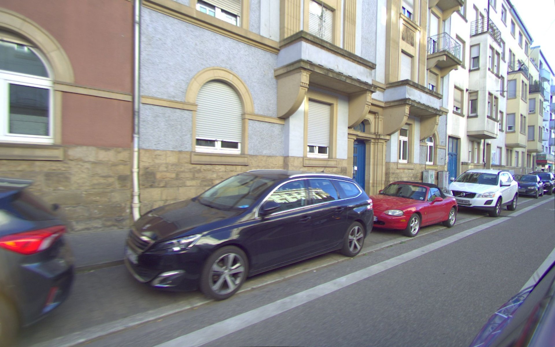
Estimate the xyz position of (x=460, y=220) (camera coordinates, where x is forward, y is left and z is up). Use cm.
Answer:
(911, -593, -153)

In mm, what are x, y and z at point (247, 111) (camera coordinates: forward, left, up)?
(8264, 770, 1635)

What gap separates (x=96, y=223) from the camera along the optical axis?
586 centimetres

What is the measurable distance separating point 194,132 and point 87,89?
2.38m

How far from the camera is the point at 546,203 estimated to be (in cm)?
1394

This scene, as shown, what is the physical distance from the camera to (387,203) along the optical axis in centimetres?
702

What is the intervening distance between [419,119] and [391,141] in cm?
301

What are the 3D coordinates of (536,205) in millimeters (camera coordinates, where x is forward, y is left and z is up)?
(13309, -12211, -1565)

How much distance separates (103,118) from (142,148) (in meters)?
0.95

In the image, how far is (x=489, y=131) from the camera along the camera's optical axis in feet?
66.0

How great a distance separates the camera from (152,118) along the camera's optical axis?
660 cm

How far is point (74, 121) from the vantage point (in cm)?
568

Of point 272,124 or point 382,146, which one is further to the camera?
point 382,146

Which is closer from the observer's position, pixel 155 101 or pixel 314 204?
pixel 314 204

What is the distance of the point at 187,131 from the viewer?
7143mm

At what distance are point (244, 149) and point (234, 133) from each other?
52cm

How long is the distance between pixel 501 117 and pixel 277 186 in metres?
25.3

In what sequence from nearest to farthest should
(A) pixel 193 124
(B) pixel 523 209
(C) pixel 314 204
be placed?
(C) pixel 314 204
(A) pixel 193 124
(B) pixel 523 209

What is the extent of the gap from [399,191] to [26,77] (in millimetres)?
9750

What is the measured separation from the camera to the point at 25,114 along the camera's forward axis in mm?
5397

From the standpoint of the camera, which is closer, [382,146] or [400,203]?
[400,203]

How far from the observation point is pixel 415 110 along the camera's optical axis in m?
14.2

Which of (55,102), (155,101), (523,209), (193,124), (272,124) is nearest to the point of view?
(55,102)
